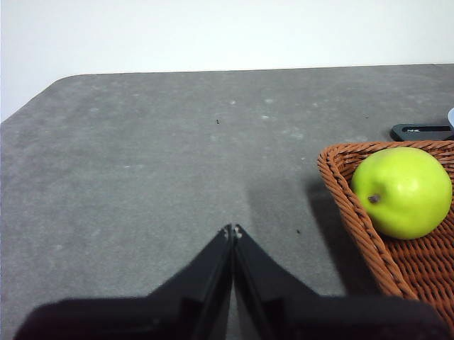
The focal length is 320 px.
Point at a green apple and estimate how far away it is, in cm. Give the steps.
Pixel: (401, 192)
Edge pixels: (378, 151), (431, 230)
Size in pixels = √((431 − 378)² + (230 − 151)²) = 95 px
Physical size ≈ 7.1 cm
Distance = focal length × physical size / size in pixels = 320 × 7.1 / 95 = 23.9 cm
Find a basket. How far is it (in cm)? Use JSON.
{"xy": [355, 212], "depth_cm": 22.2}
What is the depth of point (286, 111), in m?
0.536
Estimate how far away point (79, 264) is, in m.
0.269
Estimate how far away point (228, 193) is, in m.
0.348
